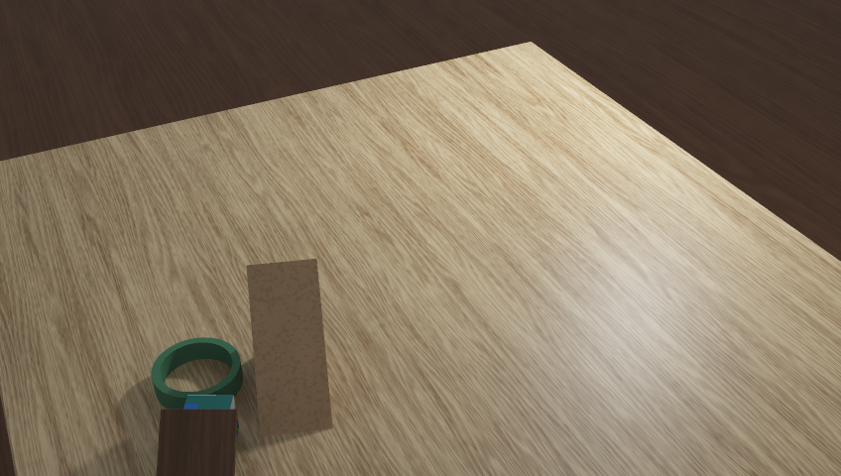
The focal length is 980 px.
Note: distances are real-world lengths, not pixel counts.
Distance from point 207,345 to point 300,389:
13.6 centimeters
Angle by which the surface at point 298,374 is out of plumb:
46°
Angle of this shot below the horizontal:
35°
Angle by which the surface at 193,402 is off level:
0°
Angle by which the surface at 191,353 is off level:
90°
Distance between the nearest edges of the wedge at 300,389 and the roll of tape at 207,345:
1.8 centimeters
